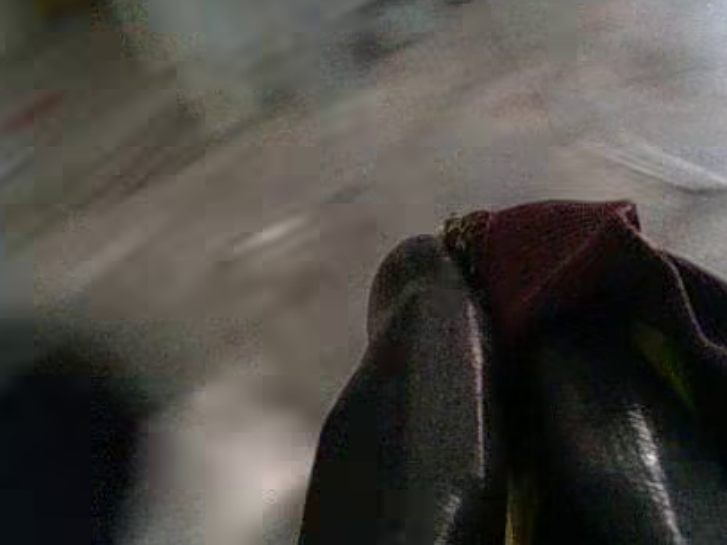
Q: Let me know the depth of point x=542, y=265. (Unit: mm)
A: 70
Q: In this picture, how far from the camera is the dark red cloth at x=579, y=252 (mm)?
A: 68
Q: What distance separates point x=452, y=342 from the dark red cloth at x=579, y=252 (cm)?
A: 1.5
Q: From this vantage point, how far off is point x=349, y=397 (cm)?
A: 6.8
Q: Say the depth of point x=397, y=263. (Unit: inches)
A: 3.3
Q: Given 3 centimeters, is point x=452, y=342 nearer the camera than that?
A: no
